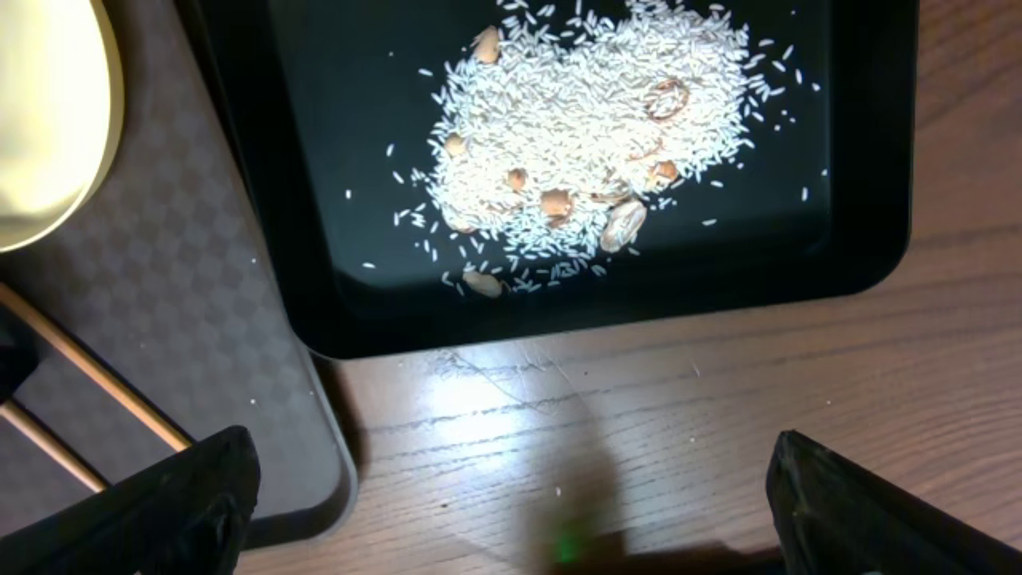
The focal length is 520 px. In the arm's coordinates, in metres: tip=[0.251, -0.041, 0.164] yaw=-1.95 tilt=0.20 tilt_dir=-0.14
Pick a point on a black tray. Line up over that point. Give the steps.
Black tray: at (324, 98)
Spot straight below the gripper: (524, 273)
Gap right in the image ≈ -0.096 m
Gap up in the image ≈ 0.085 m
Image right, in the arm's axes = (cos(yaw), sin(yaw)) = (cos(-1.95), sin(-1.95)) = (-0.370, -0.929)
Image up, in the arm's axes = (-sin(yaw), cos(yaw)) = (0.929, -0.370)
Move = gap right · image right + gap up · image up = -0.096 · (-0.370, -0.929) + 0.085 · (0.929, -0.370) = (0.114, 0.058) m
Target = tip + move = (0.251, -0.041) + (0.114, 0.058) = (0.365, 0.017) m
Length of the move = √(0.114² + 0.058²) = 0.128 m
Lined up already (within 0.02 m)? 0.128 ≥ 0.02, so no
